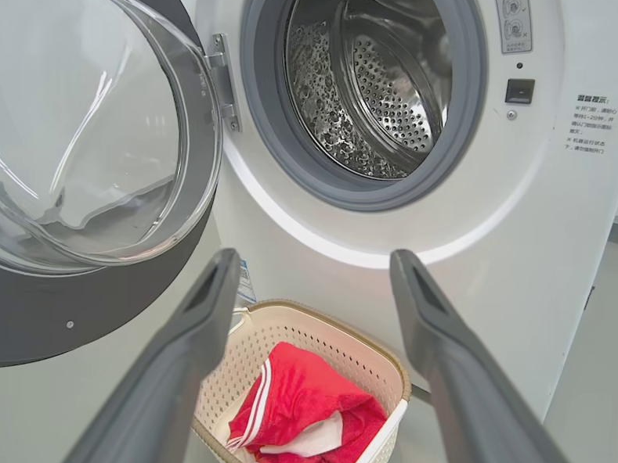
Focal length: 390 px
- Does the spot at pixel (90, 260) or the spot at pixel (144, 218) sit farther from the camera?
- The spot at pixel (144, 218).
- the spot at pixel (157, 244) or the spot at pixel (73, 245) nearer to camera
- It's the spot at pixel (73, 245).
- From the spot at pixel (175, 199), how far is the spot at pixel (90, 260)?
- I'd say 133 mm.
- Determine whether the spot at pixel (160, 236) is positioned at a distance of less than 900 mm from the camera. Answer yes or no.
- yes
